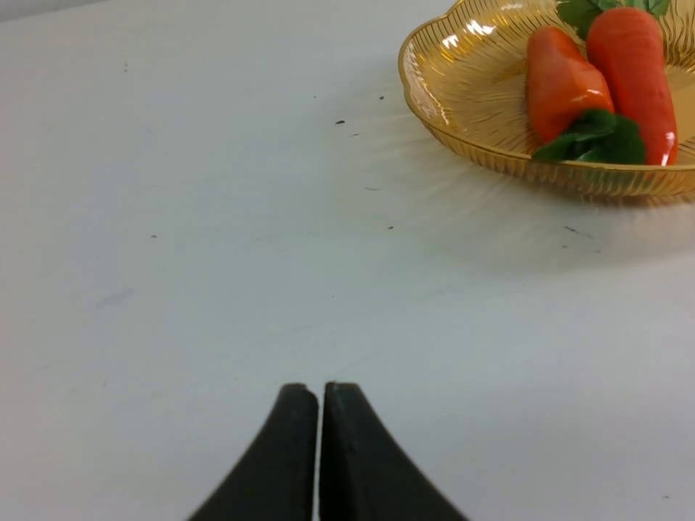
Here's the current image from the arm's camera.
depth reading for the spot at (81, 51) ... 0.590 metres
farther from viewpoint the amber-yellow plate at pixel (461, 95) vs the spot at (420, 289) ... the amber-yellow plate at pixel (461, 95)
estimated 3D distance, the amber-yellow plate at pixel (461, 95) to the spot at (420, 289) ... 0.157 metres
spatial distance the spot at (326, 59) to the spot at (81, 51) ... 0.244 metres
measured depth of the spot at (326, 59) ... 0.508 metres
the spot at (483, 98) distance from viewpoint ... 0.412 metres
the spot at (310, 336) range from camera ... 0.295 metres
